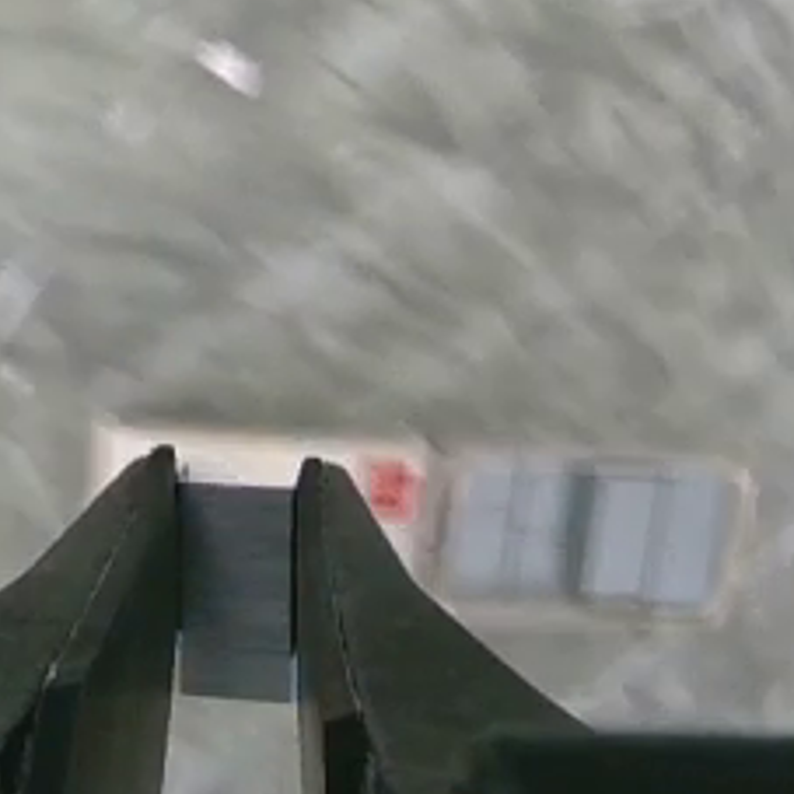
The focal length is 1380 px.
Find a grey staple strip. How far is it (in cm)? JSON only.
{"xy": [236, 610], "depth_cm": 14.2}
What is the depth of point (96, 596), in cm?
10.2
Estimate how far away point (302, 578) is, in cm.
11.9
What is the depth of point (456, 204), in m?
0.237
